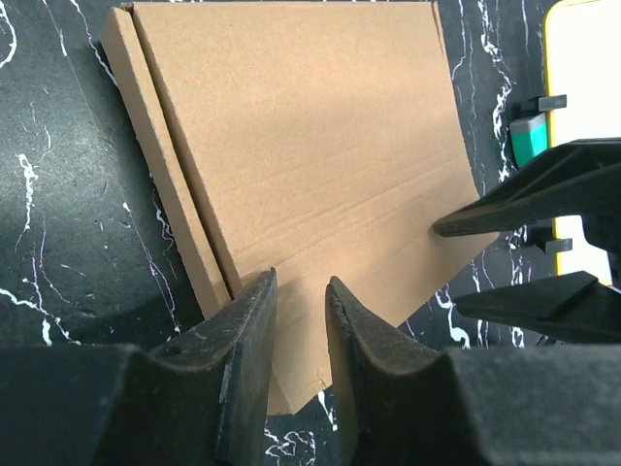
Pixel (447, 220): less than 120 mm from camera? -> No
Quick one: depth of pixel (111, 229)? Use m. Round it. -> Along the camera's viewing axis, pixel (111, 229) is 0.16 m out.
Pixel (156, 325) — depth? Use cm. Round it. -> Pixel (156, 325) appears at a camera distance of 17 cm.
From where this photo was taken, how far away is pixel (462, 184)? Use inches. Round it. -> Measured from the camera, pixel (462, 184) is 10 in away.
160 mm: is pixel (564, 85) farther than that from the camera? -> Yes
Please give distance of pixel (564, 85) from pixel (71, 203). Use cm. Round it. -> Going straight from pixel (564, 85) to pixel (71, 203) covers 44 cm.
